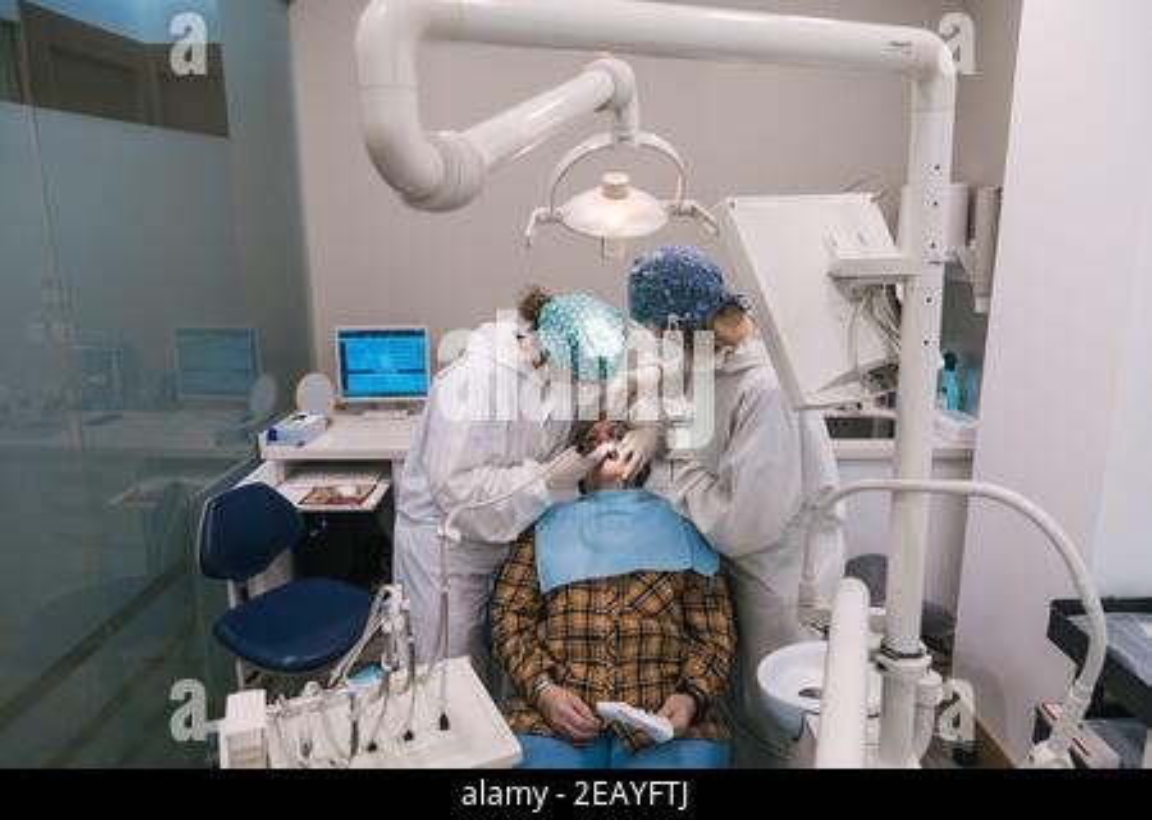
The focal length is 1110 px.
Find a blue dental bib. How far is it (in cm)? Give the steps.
Pixel: (618, 539)
Opposite edges: (536, 541), (702, 536)
Span in pixels = sqrt((702 - 536)**2 + (541 - 536)**2) = 166 px
Physical span ~ 37.1 cm
Distance = focal length * physical span / span in pixels = 1110 * 37.1 / 166 = 248.1 cm
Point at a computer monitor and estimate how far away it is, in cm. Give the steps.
Pixel: (382, 365)
Opposite edges: (336, 362), (428, 367)
Span in pixels = sqrt((428 - 336)**2 + (367 - 362)**2) = 92 px
Physical span ~ 35.5 cm
Distance = focal length * physical span / span in pixels = 1110 * 35.5 / 92 = 428.3 cm
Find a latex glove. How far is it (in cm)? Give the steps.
Pixel: (574, 467)
Opposite edges: (549, 485), (615, 444)
Span in pixels = sqrt((615 - 549)**2 + (485 - 444)**2) = 78 px
Physical span ~ 17.7 cm
Distance = focal length * physical span / span in pixels = 1110 * 17.7 / 78 = 251.9 cm
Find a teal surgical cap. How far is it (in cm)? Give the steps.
Pixel: (584, 336)
Opposite edges: (546, 306), (620, 365)
Span in pixels = sqrt((620 - 546)**2 + (365 - 306)**2) = 95 px
Physical span ~ 21.5 cm
Distance = focal length * physical span / span in pixels = 1110 * 21.5 / 95 = 251.2 cm
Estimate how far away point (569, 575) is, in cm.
242.6
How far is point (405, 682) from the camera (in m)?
2.12
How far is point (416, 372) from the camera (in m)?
4.26
